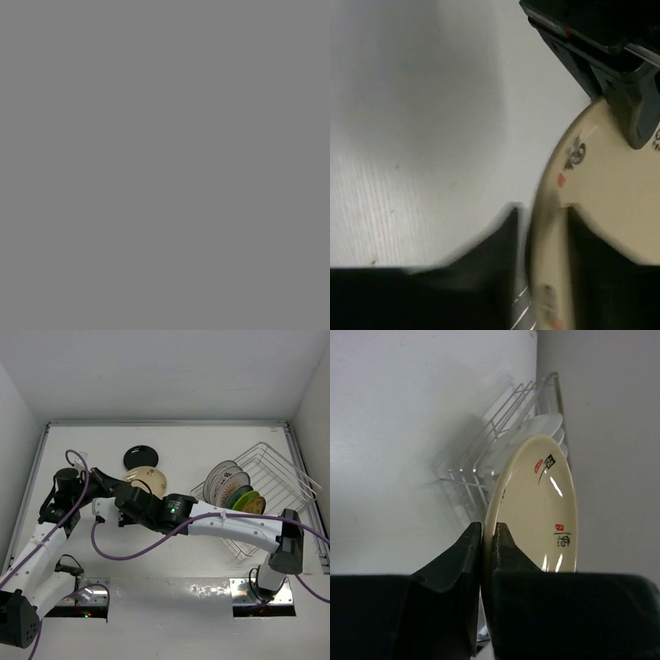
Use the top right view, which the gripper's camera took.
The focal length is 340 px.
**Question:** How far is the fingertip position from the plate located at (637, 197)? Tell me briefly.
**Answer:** Roughly 7.4 cm.

